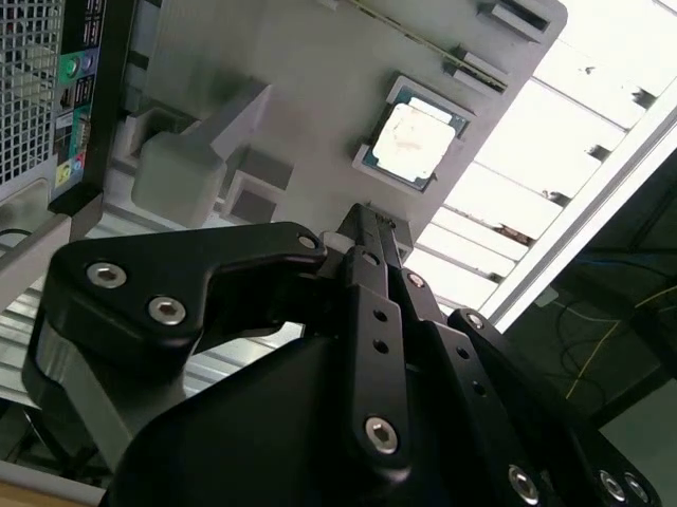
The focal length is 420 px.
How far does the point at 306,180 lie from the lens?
0.299 metres

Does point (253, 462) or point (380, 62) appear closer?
point (253, 462)

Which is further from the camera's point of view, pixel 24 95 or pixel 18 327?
pixel 18 327

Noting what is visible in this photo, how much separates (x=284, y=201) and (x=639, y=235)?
1.249 m

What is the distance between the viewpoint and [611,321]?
1399mm

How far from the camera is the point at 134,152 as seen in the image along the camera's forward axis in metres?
0.261

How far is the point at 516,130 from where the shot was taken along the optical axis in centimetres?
28.2

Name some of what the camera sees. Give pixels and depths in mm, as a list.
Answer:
- cpu [413,141]: 267 mm

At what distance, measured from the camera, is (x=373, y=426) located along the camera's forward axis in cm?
6.5

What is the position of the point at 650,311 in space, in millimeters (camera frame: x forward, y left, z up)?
(1346, -1018, -197)

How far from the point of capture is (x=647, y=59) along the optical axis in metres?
0.257

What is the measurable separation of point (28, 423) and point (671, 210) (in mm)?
2542

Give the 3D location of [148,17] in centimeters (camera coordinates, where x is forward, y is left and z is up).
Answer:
(25.0, 11.3, 14.1)

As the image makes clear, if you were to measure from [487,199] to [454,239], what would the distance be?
4.0 centimetres

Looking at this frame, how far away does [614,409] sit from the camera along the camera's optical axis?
1624 mm

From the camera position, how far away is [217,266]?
9.0cm

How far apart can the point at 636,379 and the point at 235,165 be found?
1.806 meters

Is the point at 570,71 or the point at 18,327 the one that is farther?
the point at 18,327
